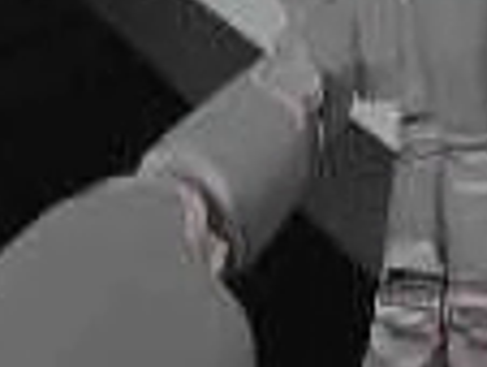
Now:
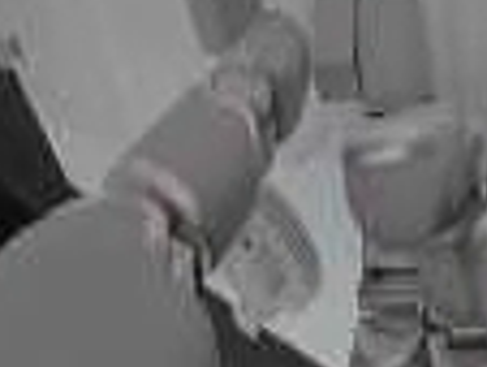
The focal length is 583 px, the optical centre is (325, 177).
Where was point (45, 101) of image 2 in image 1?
out of view
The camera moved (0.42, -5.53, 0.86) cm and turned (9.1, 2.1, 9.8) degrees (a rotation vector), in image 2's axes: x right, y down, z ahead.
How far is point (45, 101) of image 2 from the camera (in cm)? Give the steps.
Same point in image 1: out of view, so can't triangulate
Depth by eye: about 35.5 cm
